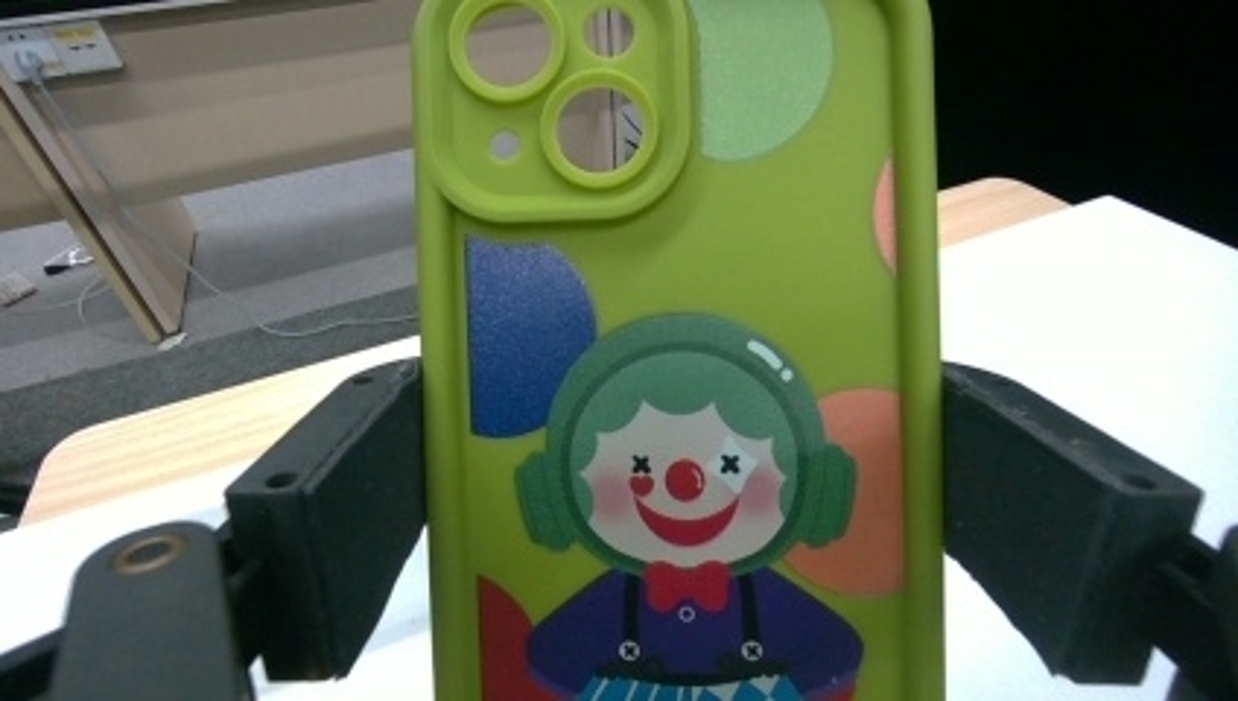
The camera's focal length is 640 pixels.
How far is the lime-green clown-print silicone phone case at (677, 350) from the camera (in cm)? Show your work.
Actual size: about 6.8 cm
Edge pixels: (423, 354), (937, 346)
Apparent size = sqrt((937 - 423)^2 + (354 - 346)^2) = 514 px
Depth = focal length * actual size / apparent size = 640 * 6.8 / 514 = 8.5 cm
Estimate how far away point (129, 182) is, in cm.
130.2
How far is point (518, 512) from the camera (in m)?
0.09
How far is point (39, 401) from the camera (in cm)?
136.2
